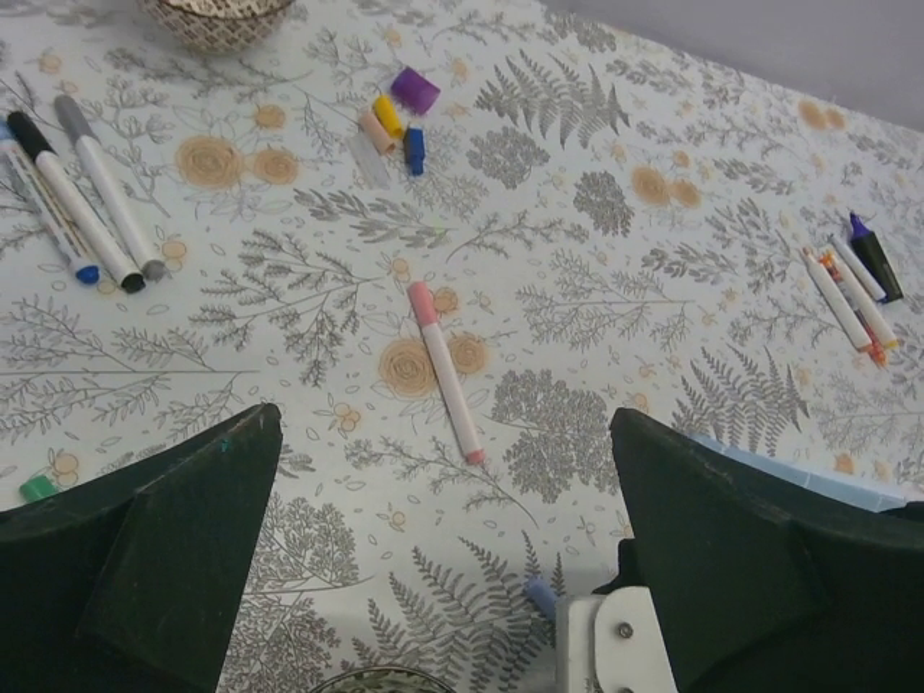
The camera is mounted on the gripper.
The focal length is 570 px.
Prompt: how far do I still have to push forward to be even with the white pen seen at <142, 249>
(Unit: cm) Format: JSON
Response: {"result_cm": 16.2}

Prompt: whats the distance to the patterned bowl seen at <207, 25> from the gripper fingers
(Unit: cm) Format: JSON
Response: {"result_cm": 30.7}

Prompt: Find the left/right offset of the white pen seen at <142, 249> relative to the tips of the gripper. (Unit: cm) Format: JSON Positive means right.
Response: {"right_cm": -17.2}

